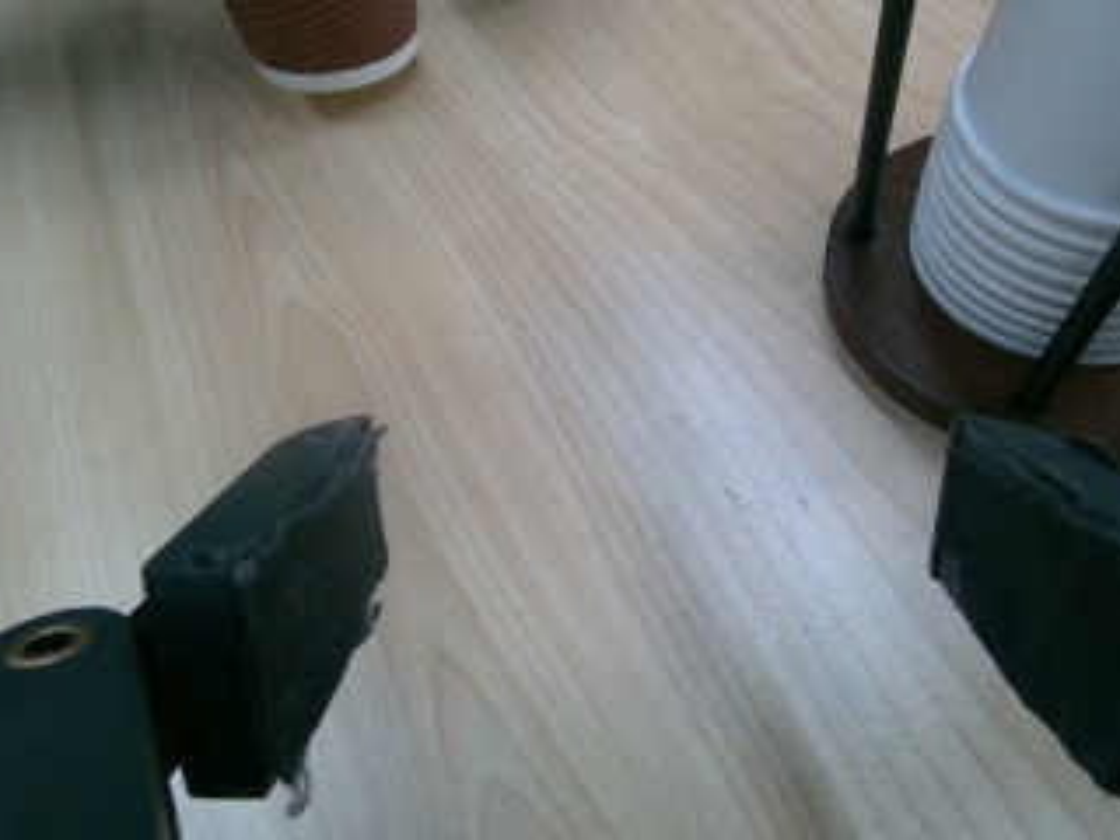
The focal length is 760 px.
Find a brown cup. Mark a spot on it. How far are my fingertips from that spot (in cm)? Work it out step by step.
Where the fingertips would meet: pixel (656, 464), depth ≈ 11.2 cm
Brown cup: pixel (327, 43), depth ≈ 25.9 cm
Forward = object depth - fingertip depth = 25.9 - 11.2 = 14.7 cm
Right of the fingertips ≈ -10.1 cm
Down from the fingertips ≈ -13.5 cm
Distance = sqrt(forward^2 + right^2 + down^2) = sqrt(14.7^2 + (-10.1)^2 + (-13.5)^2) = 22.4 cm
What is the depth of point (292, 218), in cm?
26.3
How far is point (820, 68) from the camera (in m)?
0.267
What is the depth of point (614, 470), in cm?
19.8
